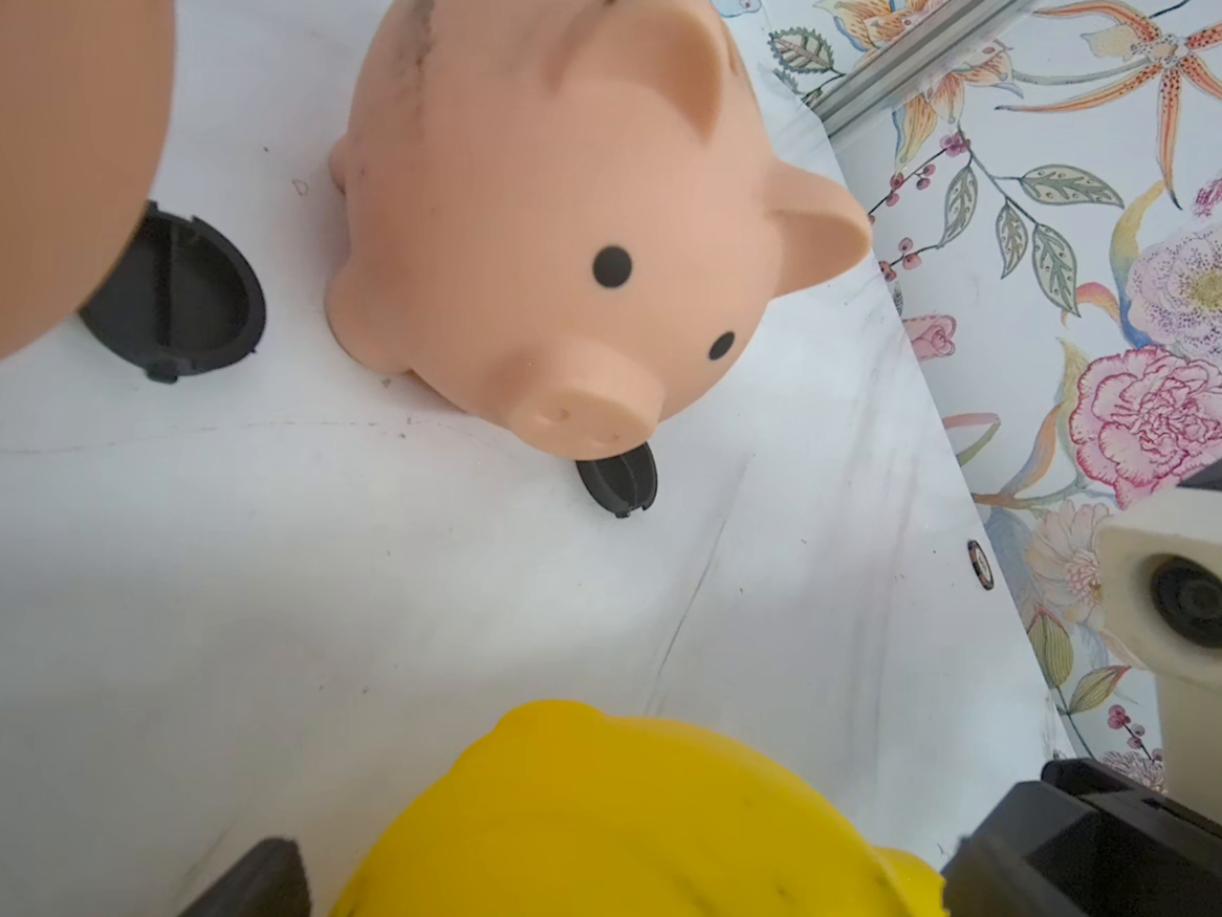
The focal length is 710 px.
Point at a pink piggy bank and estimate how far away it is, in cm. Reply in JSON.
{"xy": [586, 222], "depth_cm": 12.9}
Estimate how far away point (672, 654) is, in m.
0.232
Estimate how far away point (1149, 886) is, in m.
0.148
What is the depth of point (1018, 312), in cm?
68.4
